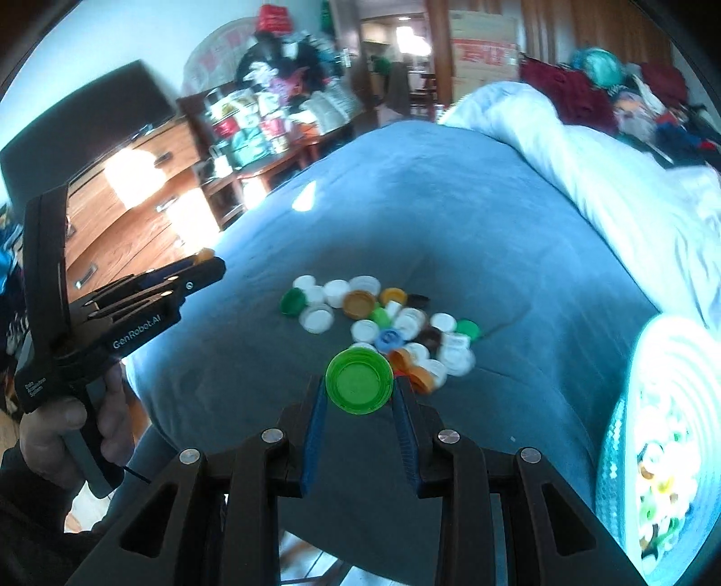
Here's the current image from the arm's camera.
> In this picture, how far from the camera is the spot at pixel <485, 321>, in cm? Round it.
It's about 32 centimeters away.
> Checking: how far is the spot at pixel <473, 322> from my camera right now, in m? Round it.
Approximately 0.31 meters.
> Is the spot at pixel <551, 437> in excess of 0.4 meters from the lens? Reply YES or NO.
NO
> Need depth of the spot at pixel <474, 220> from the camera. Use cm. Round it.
It's roughly 48 centimeters from the lens.
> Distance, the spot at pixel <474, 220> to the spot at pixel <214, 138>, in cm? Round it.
About 134 centimeters, straight-line.
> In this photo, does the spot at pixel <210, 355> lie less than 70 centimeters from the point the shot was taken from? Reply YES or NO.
YES
